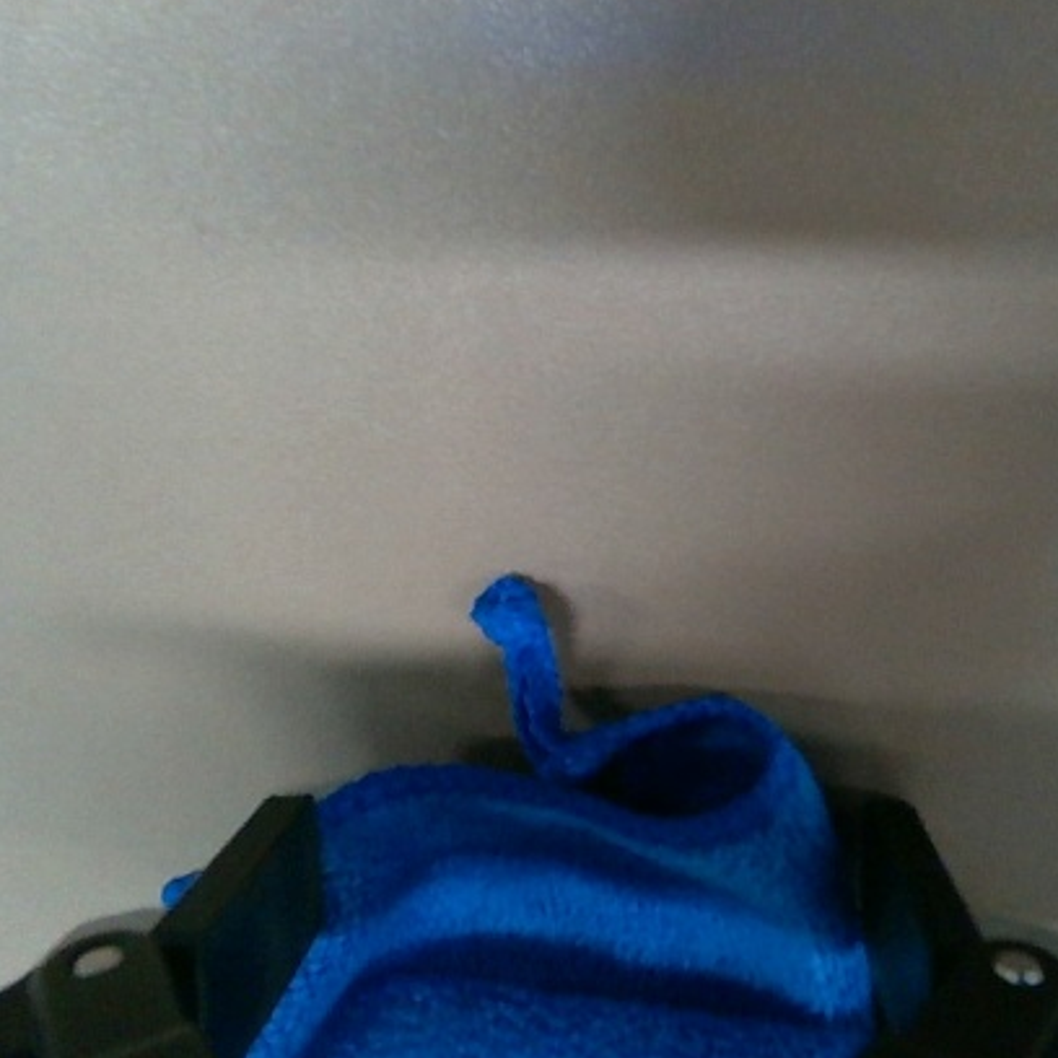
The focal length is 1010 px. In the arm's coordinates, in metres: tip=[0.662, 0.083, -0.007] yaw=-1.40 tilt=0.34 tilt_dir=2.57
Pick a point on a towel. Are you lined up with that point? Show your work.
Towel: pixel (626, 914)
Spot straight below the gripper: (599, 830)
Offset right in the picture ≈ 0.012 m
Offset up in the picture ≈ 0.011 m (as if seen from straight overhead; perspective puts the point's pixel below the landing spot)
Picture right, in the arm's axes = (cos(yaw), sin(yaw)) = (cos(-1.40), sin(-1.40)) = (0.170, -0.985)
Picture up, in the arm's axes = (-sin(yaw), cos(yaw)) = (0.985, 0.170)
Move = offset right · picture right + offset up · picture up = 0.012 · (0.170, -0.985) + 0.011 · (0.985, 0.170) = (0.013, -0.010) m
Goal = tip + move = (0.662, 0.083) + (0.013, -0.010) = (0.675, 0.073) m
Distance to move = √(0.013² + (-0.010)²) = 0.016 m
Lined up (within 0.02 m)? 0.016 < 0.02, so yes
